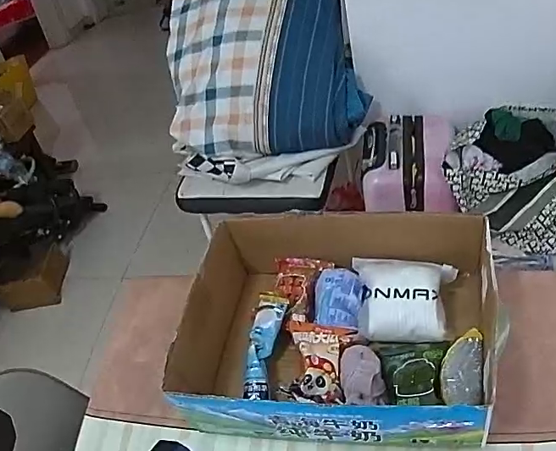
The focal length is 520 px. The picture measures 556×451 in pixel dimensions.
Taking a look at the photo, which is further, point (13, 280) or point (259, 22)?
point (13, 280)

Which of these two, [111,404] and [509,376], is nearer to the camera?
[509,376]

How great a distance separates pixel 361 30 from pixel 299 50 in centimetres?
16.0

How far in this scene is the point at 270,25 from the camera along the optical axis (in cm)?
126.9

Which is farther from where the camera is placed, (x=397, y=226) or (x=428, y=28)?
(x=428, y=28)

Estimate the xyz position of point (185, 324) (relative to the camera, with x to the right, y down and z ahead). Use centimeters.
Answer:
(-10.7, 10.7, 57.7)

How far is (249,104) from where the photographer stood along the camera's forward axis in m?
1.296

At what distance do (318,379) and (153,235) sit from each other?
5.079ft

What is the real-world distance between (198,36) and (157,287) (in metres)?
0.814

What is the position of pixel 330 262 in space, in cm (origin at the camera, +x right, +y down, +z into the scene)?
(6.9, 4.9, 68.6)

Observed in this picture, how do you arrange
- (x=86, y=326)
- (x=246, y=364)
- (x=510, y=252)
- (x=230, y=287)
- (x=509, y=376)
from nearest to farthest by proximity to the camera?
(x=509, y=376)
(x=246, y=364)
(x=230, y=287)
(x=510, y=252)
(x=86, y=326)

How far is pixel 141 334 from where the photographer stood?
72.4 cm

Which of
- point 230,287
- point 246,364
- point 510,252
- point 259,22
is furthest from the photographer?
point 259,22

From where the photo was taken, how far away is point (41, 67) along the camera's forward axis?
157.71 inches

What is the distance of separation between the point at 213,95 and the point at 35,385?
2.920 ft

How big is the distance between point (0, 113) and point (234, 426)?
194.0 centimetres

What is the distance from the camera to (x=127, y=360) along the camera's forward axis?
699 mm

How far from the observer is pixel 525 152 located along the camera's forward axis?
119.8 centimetres

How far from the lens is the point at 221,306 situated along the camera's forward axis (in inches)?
26.14

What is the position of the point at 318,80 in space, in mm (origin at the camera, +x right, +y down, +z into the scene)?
(87, -357, 1258)

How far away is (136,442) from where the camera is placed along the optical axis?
60.4cm

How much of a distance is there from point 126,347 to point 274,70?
802 mm

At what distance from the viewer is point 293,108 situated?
127.0 cm
